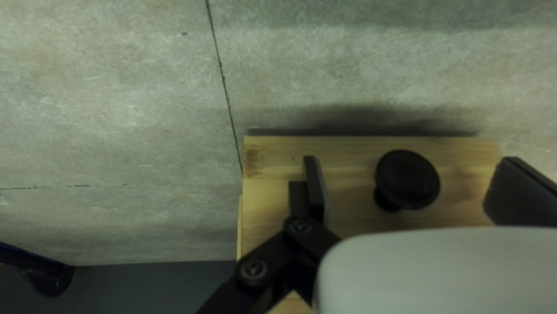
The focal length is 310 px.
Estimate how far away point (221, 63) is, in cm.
14.0
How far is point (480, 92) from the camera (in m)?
0.17
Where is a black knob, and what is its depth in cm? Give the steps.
Pixel: (407, 179)
Endpoints: (375, 180), (439, 180)
Apparent size = 439 - 375 = 64 px
Actual size: about 3.3 cm
Depth = focal length * actual size / apparent size = 310 * 3.3 / 64 = 16.0 cm
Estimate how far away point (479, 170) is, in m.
0.18
